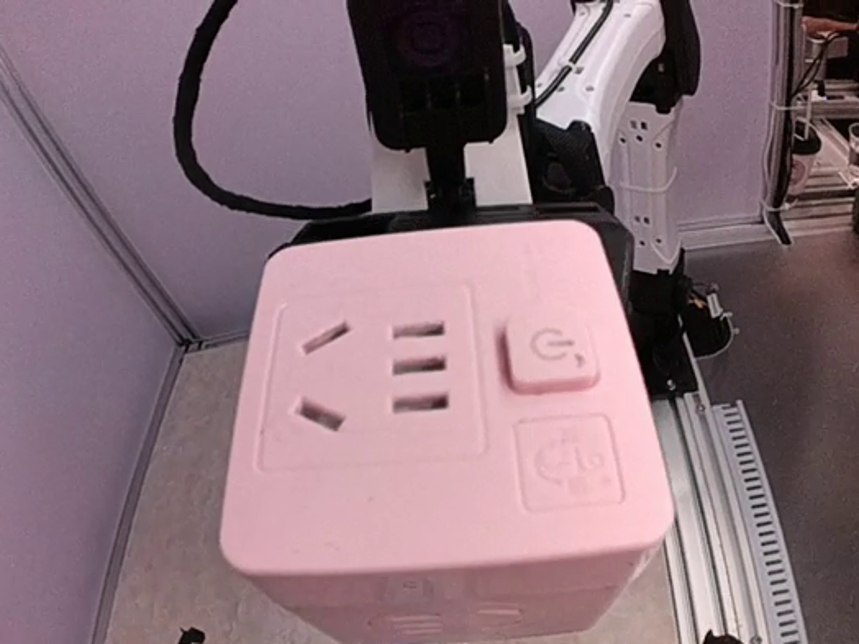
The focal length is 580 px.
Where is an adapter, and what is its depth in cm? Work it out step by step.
Position in the image: (448, 466)
Opposite edges: (231, 450), (651, 420)
Span in the image = sqrt((651 - 231)^2 + (450 - 420)^2) = 421 px
Actual span: about 5.8 cm
Depth = focal length * actual span / span in the image = 580 * 5.8 / 421 = 8.0 cm
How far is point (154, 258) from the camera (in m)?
0.880
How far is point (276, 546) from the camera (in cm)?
6.9
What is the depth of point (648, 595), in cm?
52.8
